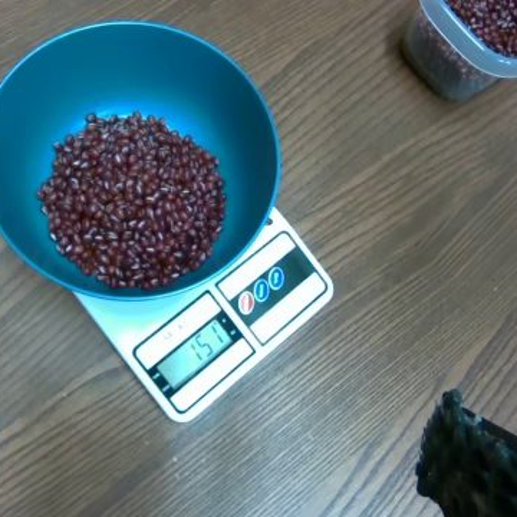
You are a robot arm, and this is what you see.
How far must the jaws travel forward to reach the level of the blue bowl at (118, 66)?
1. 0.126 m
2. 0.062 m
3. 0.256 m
3.
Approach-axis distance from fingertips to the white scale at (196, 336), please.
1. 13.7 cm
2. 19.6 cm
2.
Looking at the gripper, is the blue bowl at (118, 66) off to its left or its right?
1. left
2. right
1.
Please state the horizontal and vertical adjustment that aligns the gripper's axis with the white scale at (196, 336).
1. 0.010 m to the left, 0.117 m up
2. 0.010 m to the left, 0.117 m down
2.
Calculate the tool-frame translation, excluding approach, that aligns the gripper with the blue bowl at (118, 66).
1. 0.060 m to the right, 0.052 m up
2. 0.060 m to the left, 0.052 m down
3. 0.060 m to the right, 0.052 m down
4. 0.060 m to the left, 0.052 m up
4.
